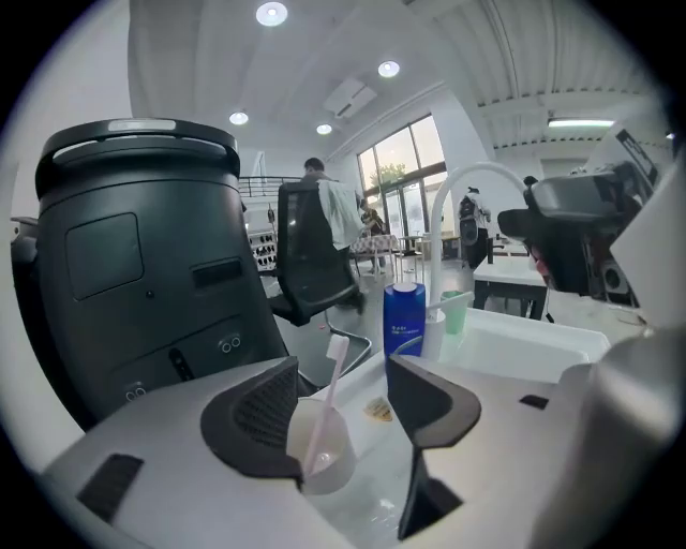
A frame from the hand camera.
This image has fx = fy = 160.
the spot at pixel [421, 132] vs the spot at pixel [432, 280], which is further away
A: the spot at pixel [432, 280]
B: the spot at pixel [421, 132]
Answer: B: the spot at pixel [421, 132]
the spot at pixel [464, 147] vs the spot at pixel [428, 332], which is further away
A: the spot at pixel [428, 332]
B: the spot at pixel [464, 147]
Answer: B: the spot at pixel [464, 147]
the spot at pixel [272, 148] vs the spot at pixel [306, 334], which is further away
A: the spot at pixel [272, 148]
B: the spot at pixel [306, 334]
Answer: A: the spot at pixel [272, 148]
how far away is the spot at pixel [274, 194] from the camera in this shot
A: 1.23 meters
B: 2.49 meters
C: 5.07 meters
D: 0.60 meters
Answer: C: 5.07 meters
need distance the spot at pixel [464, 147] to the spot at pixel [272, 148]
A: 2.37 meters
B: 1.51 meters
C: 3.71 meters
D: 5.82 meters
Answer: D: 5.82 meters
